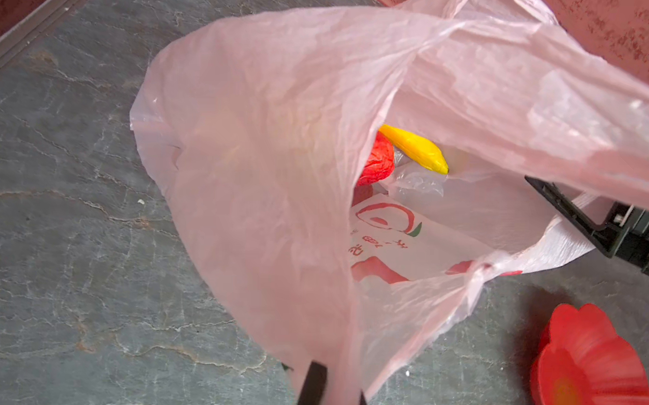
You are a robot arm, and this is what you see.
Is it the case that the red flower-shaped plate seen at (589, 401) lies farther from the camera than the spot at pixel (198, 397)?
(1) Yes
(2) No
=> 1
